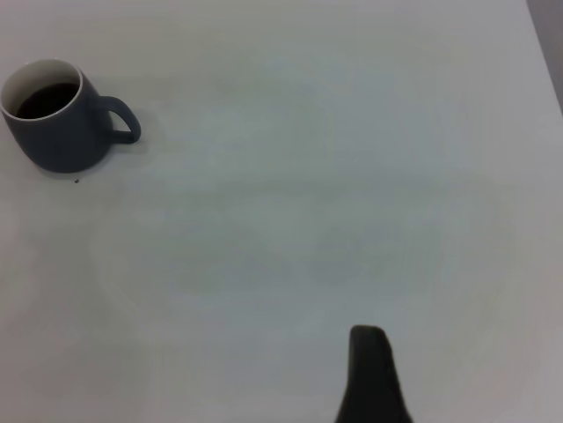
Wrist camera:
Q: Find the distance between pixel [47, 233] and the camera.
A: I'd say 531 millimeters.
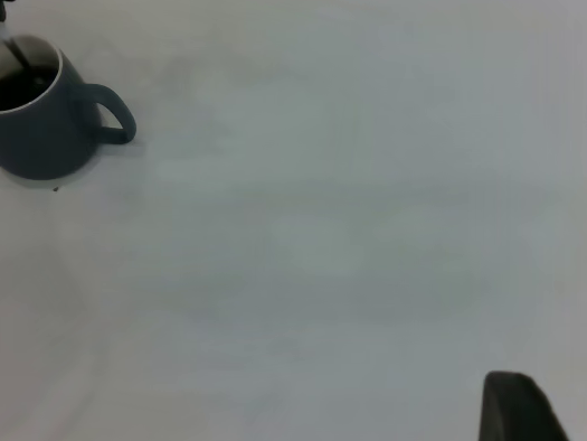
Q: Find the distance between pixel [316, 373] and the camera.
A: I'd say 477 millimeters.
